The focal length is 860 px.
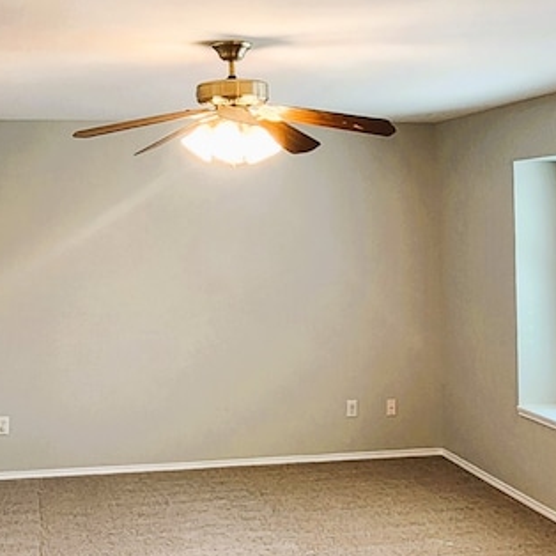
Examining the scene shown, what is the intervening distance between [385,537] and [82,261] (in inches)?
104

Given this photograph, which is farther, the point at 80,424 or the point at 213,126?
the point at 80,424

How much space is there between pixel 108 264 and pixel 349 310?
169cm

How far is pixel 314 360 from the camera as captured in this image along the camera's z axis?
594 cm

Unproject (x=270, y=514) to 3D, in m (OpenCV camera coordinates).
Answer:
(-0.05, 1.34, 4.77)

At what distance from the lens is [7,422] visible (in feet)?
18.0

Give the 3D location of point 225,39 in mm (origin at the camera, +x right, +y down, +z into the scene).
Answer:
(-197, -875, 3231)

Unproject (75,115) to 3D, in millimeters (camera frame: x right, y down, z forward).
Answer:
(-1250, -990, 5286)

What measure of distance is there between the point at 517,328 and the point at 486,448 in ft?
2.92

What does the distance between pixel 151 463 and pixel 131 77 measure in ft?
9.05

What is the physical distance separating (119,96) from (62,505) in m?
2.36

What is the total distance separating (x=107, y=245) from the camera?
222 inches

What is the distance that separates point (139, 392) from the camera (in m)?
5.67

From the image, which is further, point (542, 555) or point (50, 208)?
point (50, 208)

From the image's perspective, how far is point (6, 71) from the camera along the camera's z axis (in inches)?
148

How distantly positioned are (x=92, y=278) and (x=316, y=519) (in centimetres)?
217

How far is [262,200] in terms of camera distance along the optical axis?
19.3 ft

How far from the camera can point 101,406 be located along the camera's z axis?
561 cm

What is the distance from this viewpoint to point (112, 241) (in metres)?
5.64

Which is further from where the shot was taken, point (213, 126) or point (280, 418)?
point (280, 418)

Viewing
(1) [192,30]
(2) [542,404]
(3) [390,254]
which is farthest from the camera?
(3) [390,254]

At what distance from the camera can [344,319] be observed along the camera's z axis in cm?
600

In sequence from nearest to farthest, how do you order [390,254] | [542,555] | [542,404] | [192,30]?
[192,30]
[542,555]
[542,404]
[390,254]
